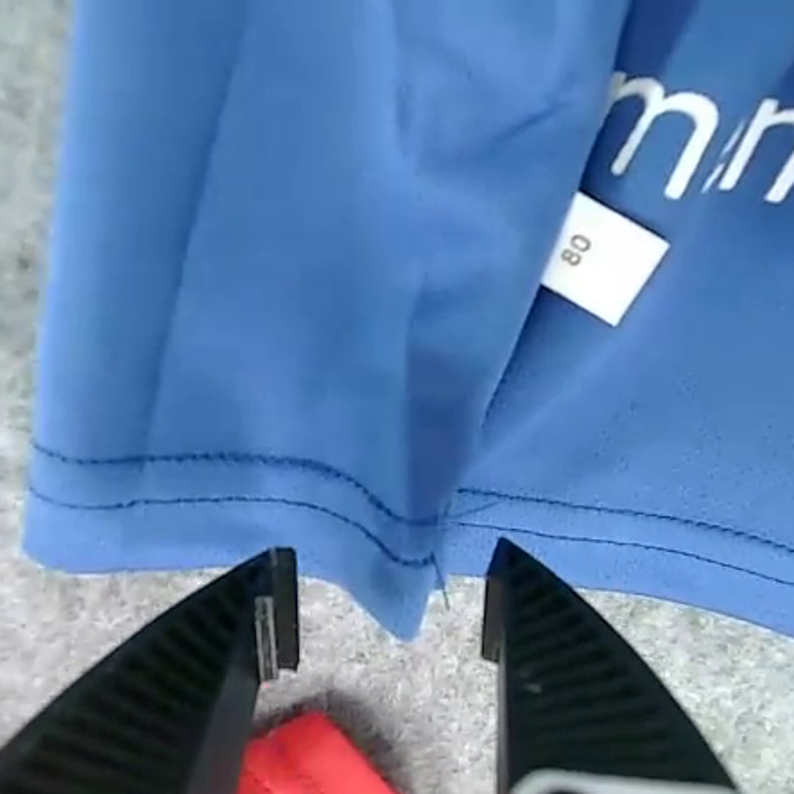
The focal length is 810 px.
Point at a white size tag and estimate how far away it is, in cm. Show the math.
Location: (606, 260)
Endpoints: (574, 304), (624, 217)
Size in the image = √((624 - 574)² + (304 - 217)²) = 100 px
Real size ≈ 1.6 cm
Depth = focal length · real size / size in the image = 810 · 1.6 / 100 = 13.0 cm
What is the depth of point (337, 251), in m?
0.138
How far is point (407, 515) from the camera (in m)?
0.153
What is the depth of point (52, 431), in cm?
13.8
